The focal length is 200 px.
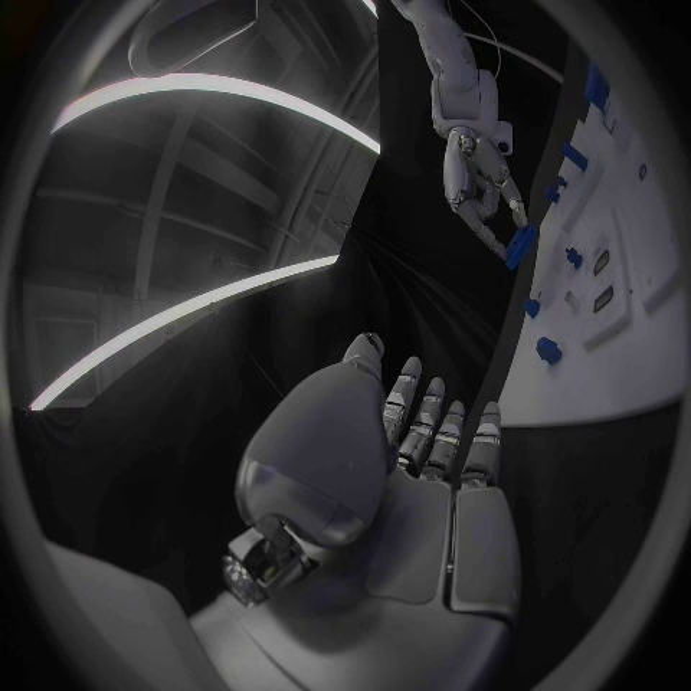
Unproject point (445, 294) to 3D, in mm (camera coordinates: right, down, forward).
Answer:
(600, -259, 1134)

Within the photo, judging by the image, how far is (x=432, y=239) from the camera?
123.1cm

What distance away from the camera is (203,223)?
1.653 meters

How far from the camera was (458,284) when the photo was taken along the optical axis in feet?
3.757

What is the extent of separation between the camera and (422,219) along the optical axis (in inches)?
49.80

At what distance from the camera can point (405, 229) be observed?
134.3 cm

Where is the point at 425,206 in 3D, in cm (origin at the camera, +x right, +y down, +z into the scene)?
(55.5, -81.7, 124.7)

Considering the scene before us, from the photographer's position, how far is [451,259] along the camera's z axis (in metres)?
1.165

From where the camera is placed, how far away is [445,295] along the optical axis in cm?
113.0

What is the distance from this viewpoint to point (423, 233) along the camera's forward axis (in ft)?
4.147

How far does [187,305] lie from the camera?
1222mm
